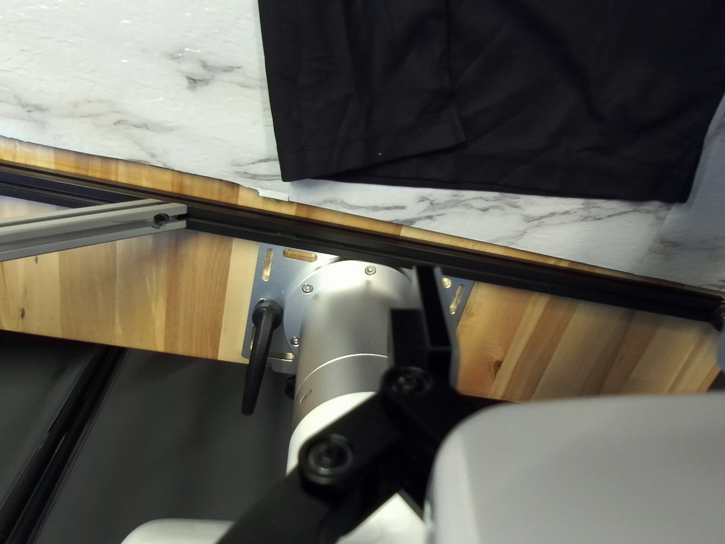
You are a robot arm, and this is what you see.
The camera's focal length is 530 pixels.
How far away does pixel column 495, row 48 sit from the point where this was shot? Tell me briefly.
=> 367mm.
Let me know the depth of the grey diagonal brace at column 46, row 236. Answer in a sentence.
=> Its depth is about 333mm.
How far into the scene is pixel column 633, row 383, counting from the camera? Tell me briefly.
=> 542mm, roughly.
Need depth of pixel column 622, row 178 from the camera. Tell me briefly.
=> Close to 418mm.
